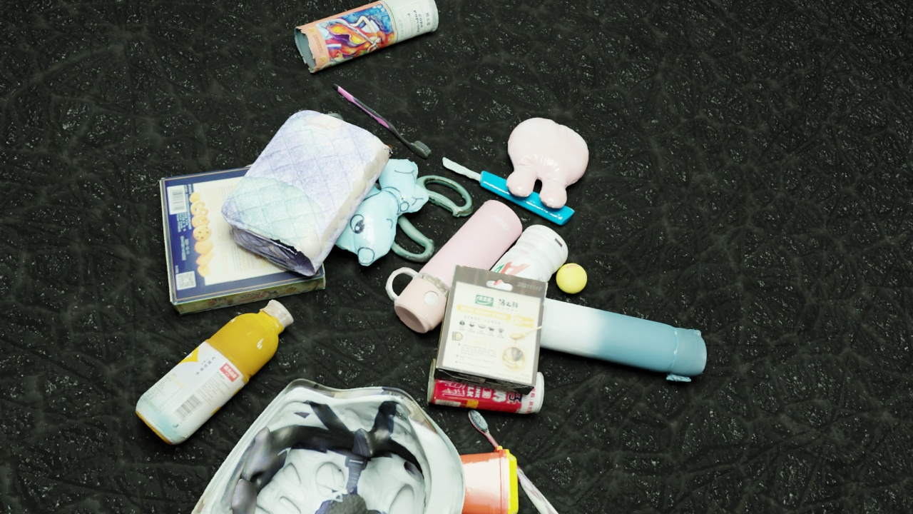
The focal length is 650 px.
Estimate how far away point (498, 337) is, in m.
0.73
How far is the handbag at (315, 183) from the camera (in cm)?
80.4
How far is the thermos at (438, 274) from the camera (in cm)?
84.3
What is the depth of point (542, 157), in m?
0.92
